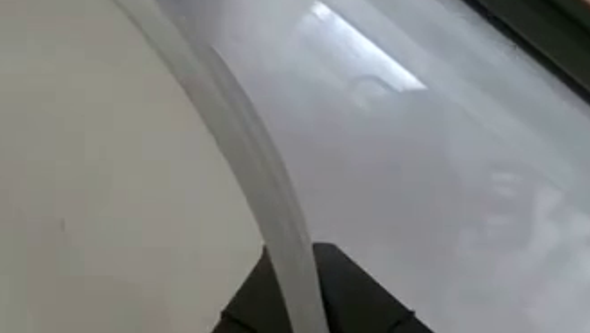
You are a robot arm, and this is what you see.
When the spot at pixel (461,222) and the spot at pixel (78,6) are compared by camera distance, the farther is the spot at pixel (461,222).
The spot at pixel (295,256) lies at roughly 8.3cm from the camera.
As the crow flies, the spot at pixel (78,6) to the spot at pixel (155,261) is 5.1cm.
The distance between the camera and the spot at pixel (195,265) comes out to 11.4cm.
